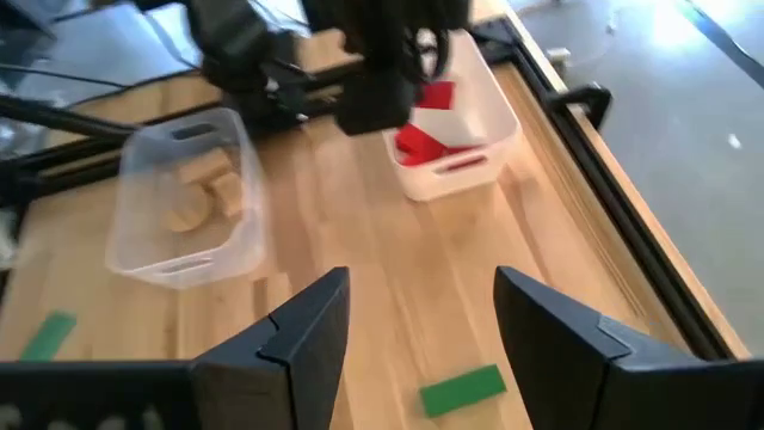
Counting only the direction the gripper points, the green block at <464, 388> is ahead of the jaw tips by 7.1 inches.
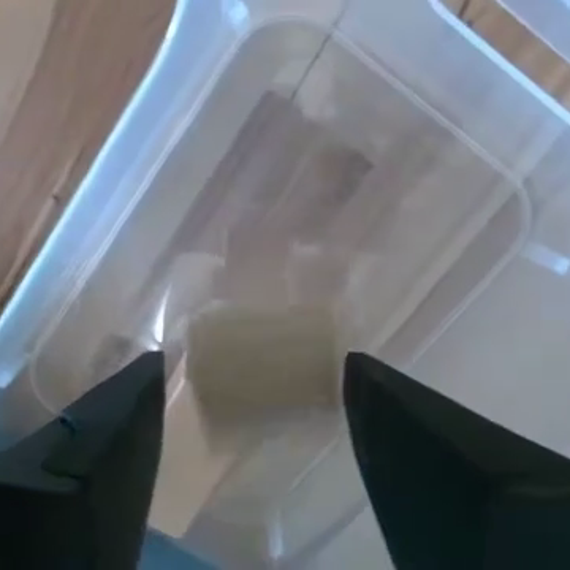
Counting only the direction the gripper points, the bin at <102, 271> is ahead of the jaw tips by 3.4 inches.
